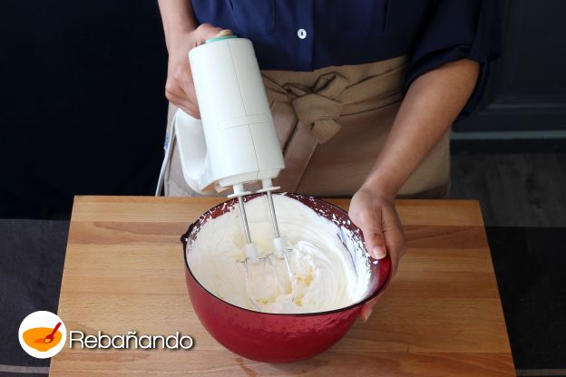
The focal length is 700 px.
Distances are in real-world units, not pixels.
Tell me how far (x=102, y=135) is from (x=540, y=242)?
3.57ft

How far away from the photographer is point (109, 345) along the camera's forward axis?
928mm

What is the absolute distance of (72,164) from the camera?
181 centimetres

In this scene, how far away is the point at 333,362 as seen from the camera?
36.6 inches

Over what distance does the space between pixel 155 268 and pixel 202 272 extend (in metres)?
0.13

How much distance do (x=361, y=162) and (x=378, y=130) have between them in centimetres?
7

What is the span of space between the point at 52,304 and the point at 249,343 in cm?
50

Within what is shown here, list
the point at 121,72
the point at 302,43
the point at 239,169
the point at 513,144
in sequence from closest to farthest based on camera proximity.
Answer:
the point at 239,169 < the point at 302,43 < the point at 121,72 < the point at 513,144

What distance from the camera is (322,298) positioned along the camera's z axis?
0.92 m

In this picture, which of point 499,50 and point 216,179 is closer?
point 216,179

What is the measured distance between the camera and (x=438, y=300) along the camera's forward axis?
39.7 inches

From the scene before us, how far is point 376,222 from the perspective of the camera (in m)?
0.95

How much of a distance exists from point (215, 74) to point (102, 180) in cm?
108

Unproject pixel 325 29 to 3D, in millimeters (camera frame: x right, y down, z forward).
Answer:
(63, -237, 1036)

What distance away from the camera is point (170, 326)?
0.95 metres

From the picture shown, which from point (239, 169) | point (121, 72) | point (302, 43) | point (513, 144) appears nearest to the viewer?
point (239, 169)

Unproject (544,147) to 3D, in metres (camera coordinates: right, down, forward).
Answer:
(0.87, -0.14, 2.33)

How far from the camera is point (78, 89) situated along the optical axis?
5.57 ft

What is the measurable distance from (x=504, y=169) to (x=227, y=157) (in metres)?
1.68

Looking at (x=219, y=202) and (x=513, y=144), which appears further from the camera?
(x=513, y=144)

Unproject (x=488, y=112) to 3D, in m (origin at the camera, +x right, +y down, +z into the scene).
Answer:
(0.66, -0.24, 2.22)

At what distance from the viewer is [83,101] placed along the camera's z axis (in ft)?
5.64
